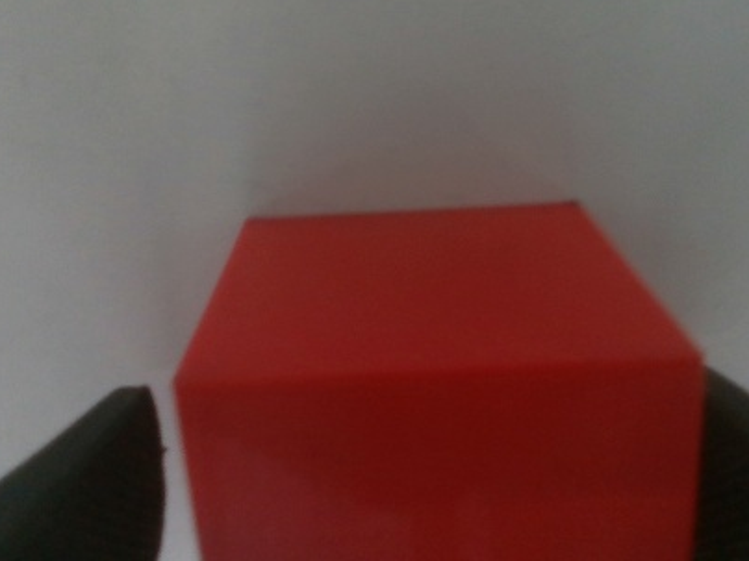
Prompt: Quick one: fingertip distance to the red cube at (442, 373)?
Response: Roughly 30 millimeters.

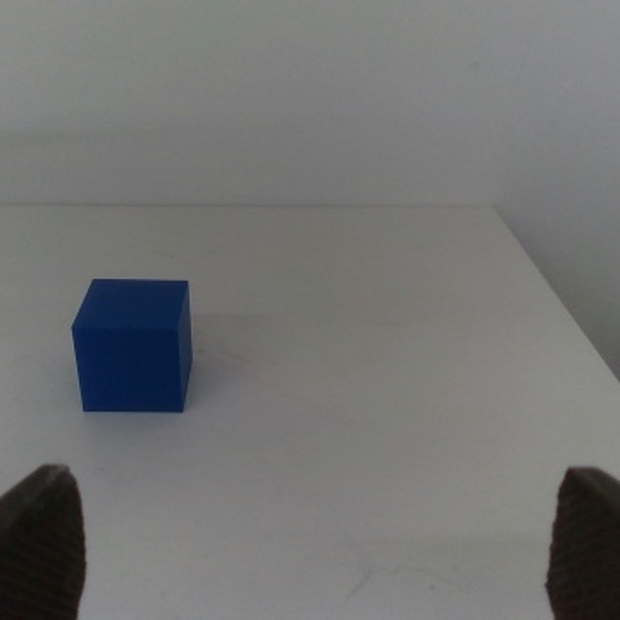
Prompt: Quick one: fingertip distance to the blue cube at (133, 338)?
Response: Roughly 276 millimeters.

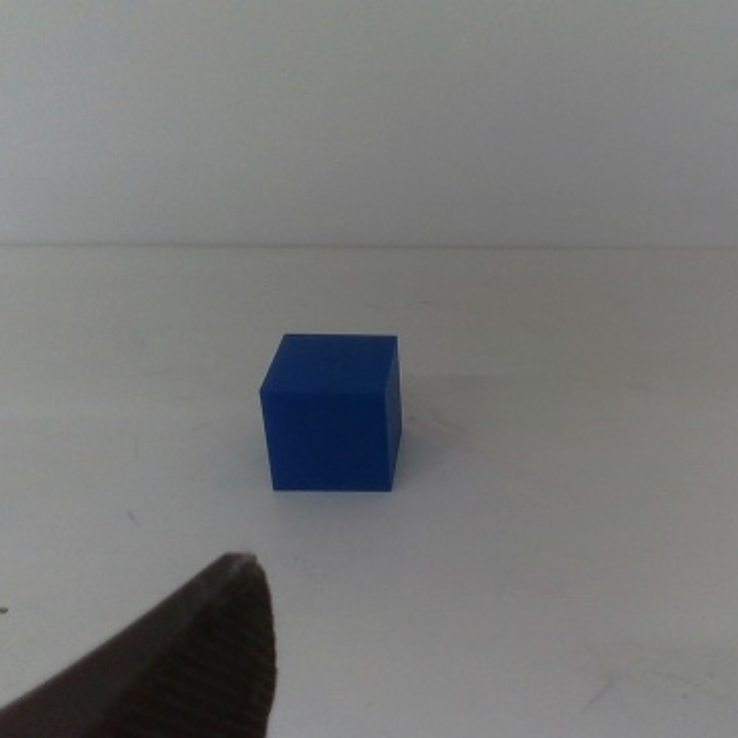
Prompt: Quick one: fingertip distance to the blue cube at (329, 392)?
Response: Roughly 276 millimeters.

